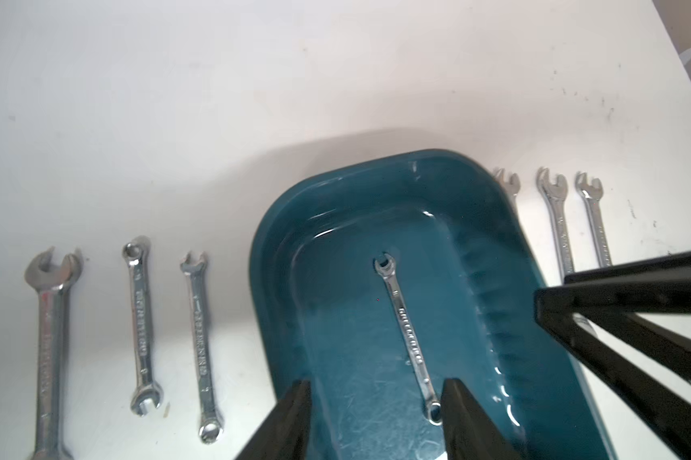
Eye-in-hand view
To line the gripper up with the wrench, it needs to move 2 cm to the right.
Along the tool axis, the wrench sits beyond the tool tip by 9 cm.
